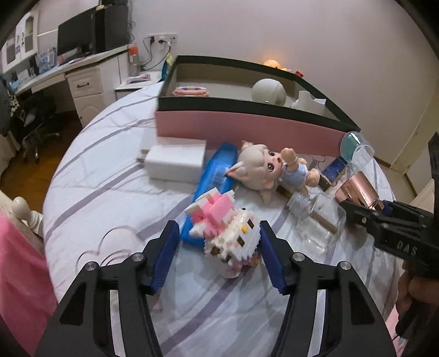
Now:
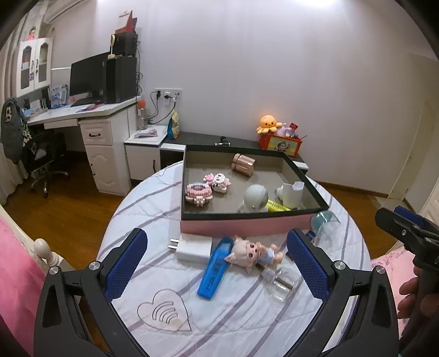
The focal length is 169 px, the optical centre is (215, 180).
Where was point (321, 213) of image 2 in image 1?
[352, 134]
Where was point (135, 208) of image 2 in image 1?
[104, 121]
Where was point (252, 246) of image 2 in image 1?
[271, 153]
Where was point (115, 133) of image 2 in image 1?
[105, 81]
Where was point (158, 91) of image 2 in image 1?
[152, 37]
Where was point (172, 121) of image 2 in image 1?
[167, 64]
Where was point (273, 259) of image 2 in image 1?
[306, 177]
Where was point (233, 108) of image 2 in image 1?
[233, 51]
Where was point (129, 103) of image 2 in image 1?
[119, 50]
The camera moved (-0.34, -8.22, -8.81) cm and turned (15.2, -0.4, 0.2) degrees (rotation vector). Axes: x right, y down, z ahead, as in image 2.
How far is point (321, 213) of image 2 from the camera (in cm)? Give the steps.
In image 1: (352, 134)
Lens distortion: too large to triangulate
Estimated depth ≈ 26.9 cm
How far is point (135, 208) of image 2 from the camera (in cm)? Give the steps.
In image 1: (104, 121)
Lens distortion: too large to triangulate
Estimated depth ≈ 29.7 cm
